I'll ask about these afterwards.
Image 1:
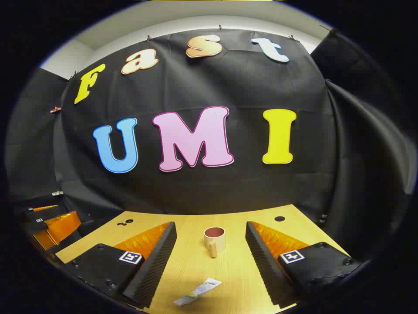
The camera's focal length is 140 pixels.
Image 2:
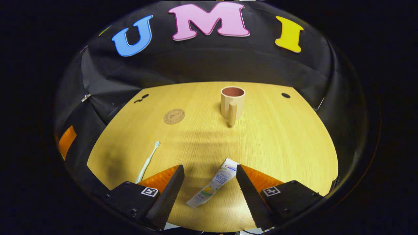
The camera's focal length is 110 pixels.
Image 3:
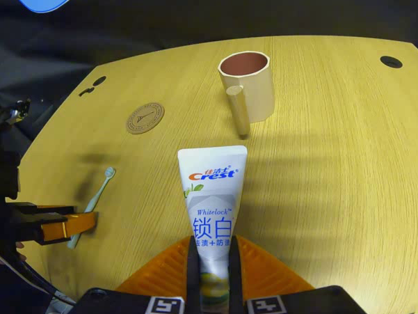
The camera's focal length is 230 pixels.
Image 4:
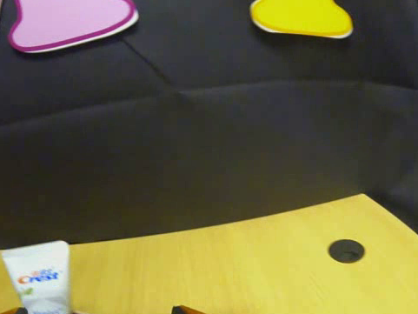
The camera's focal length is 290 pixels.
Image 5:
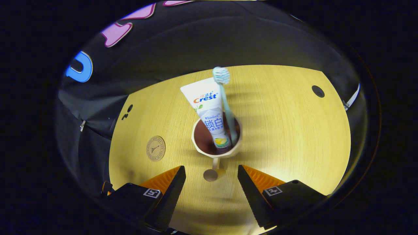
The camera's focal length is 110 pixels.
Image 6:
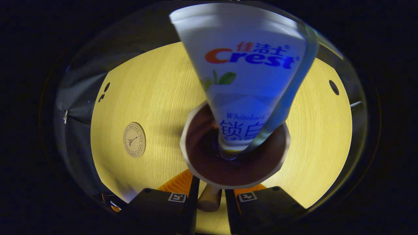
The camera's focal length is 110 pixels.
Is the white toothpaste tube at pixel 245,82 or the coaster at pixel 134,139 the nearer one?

white toothpaste tube

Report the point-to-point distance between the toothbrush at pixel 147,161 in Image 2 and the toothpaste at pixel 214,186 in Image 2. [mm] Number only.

204

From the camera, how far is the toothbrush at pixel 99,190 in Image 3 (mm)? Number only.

374

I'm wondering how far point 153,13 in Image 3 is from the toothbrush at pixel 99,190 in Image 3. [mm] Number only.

531

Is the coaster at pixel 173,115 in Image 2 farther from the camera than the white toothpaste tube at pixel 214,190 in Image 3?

yep

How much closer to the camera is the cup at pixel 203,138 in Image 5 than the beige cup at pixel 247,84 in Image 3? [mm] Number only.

122

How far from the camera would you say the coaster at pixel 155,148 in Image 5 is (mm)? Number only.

303

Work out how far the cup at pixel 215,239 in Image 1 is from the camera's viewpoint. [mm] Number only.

407

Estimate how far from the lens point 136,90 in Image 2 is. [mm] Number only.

677

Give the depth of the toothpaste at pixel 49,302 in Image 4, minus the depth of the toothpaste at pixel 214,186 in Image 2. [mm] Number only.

-57

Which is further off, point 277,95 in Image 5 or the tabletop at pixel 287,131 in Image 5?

point 277,95 in Image 5

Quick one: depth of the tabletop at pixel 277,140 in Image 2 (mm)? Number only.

282

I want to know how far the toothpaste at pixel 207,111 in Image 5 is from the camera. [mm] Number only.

131

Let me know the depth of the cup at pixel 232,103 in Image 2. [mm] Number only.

284

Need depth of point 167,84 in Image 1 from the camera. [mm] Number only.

611

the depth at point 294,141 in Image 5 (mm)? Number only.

187

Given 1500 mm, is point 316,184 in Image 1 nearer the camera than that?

yep

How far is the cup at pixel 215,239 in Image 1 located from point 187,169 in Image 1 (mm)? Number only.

397

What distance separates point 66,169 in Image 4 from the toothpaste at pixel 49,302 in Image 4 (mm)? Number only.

247

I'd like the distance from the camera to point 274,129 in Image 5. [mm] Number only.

218

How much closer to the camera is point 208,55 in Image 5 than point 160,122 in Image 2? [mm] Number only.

112

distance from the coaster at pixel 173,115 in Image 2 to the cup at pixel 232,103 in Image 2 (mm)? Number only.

247

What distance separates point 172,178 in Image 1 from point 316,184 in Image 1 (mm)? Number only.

841

